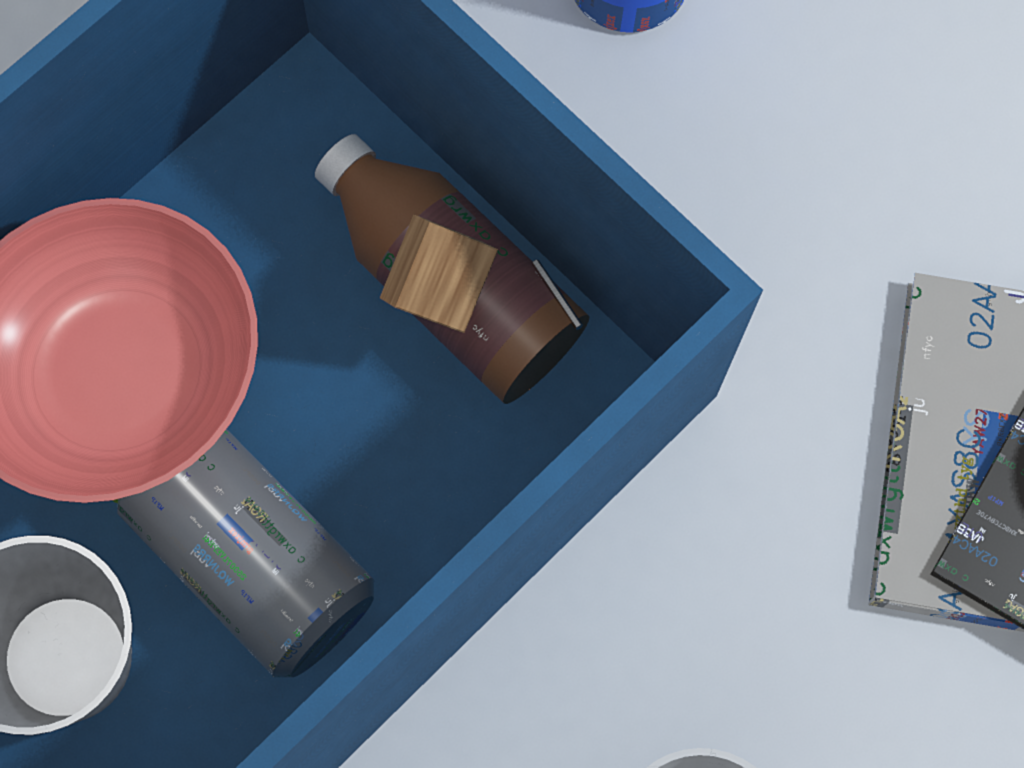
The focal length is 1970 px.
[request] what depth is the bowl seen at (117, 348) at
Tell me briefly.
[reply] Estimated at 36.6 inches.
[request] I want to know how far the spot at (959, 288) is from the camera. Tell me briefly.
[reply] Looks like 39.2 inches.
[request] The jar seen at (253, 557) is how far from the camera? Tell me briefly.
[reply] Looks like 35.5 inches.
[request] is the spot at (540, 54) further away than 20 inches from cam
True or false?
[reply] true
